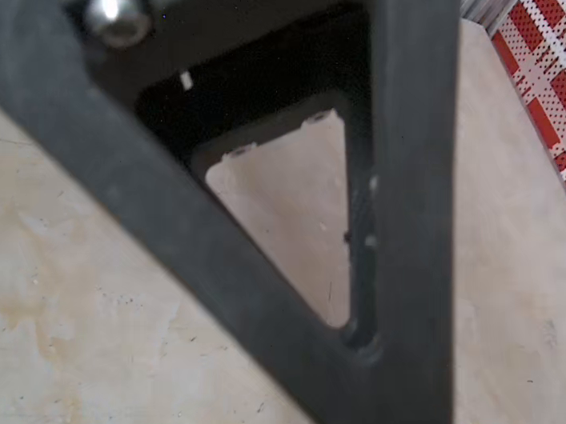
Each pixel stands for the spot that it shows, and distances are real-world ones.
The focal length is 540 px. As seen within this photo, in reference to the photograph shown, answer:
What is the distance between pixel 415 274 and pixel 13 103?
2.06 inches

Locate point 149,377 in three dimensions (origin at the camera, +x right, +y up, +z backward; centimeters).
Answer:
(-6.6, -7.8, -26.8)

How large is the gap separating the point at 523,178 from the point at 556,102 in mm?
158

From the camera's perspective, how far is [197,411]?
0.268 metres

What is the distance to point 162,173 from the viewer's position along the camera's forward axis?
66 mm

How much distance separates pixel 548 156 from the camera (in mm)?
581

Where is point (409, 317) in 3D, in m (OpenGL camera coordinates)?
(0.017, -0.013, -0.071)

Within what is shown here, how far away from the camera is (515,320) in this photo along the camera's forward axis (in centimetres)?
41.4

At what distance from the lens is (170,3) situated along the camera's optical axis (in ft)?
0.207

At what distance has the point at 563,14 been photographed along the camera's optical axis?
63.9 cm

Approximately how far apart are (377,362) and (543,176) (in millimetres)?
552

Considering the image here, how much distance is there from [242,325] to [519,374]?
1.234ft

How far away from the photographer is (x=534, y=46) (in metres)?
0.673

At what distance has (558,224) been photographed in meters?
0.519

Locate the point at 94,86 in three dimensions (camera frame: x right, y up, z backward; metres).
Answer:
(-0.021, 0.013, -0.064)

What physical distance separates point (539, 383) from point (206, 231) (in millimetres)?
396

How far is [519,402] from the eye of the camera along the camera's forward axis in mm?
367
